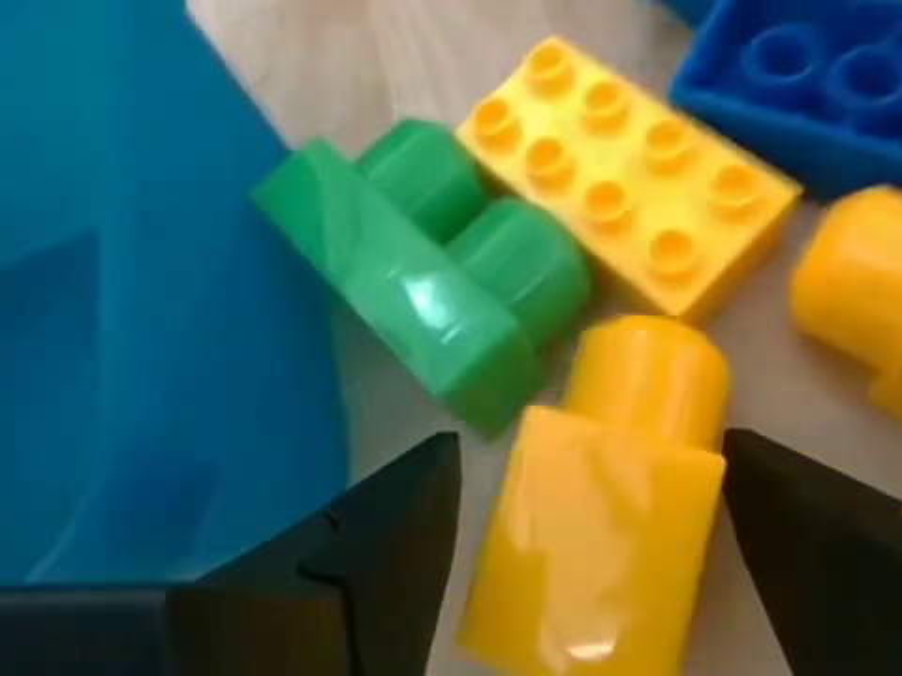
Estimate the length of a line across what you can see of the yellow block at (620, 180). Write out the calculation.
Actual span ≈ 3.1 cm
Endpoints: (581, 240), (668, 108)
Span in pixels = sqrt((668 - 581)^2 + (240 - 108)^2) = 158 px
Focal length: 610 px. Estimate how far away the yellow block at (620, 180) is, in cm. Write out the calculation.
Depth = focal length * actual span / span in pixels = 610 * 3.1 / 158 = 12.0 cm
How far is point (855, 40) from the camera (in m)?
0.111
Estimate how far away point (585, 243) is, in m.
0.118
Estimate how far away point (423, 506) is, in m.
0.081
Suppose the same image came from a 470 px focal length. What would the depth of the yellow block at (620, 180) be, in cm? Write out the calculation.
Depth = focal length * actual span / span in pixels = 470 * 3.1 / 158 = 9.2 cm
